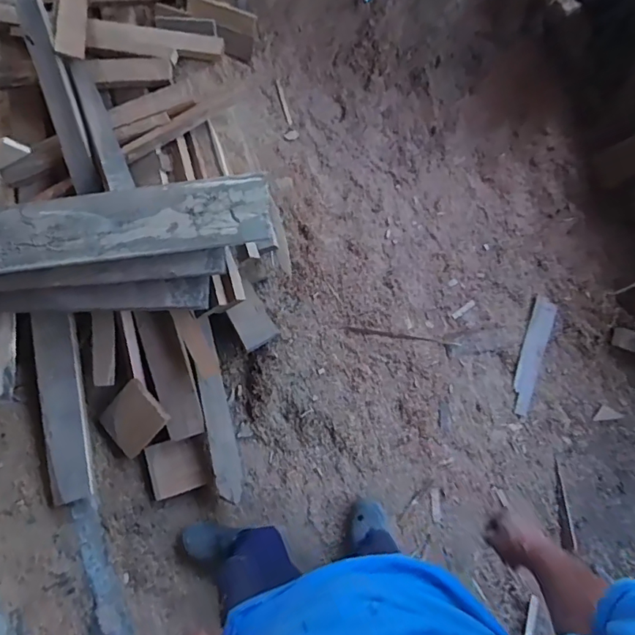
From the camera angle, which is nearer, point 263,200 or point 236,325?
point 263,200

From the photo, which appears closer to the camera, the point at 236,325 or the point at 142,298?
the point at 142,298

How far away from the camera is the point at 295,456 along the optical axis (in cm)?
145.1

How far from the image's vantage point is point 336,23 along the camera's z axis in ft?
5.155

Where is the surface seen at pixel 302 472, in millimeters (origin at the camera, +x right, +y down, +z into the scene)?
(-45, 469, 1449)

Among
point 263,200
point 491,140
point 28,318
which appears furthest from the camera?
point 491,140

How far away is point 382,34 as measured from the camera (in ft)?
5.146

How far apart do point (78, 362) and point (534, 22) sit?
1764 millimetres

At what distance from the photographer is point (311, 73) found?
1.639 meters

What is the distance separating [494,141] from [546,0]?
1.358ft

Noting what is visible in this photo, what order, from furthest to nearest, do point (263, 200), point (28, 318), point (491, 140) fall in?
point (491, 140) → point (28, 318) → point (263, 200)

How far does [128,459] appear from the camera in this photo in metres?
1.431

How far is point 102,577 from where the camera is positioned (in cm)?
132.8

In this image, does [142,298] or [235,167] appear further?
[235,167]

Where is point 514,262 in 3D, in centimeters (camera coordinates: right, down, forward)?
(61.8, -17.1, 150.4)

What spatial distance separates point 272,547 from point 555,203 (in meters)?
1.354

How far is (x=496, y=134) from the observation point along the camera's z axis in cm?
161.6

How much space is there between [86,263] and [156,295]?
0.724 ft

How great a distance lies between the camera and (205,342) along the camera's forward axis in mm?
1418

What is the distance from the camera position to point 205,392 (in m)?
1.405

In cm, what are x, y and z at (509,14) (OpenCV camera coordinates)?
(62.7, -98.8, 156.9)

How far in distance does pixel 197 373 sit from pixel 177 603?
0.653 metres

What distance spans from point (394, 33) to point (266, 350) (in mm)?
1109
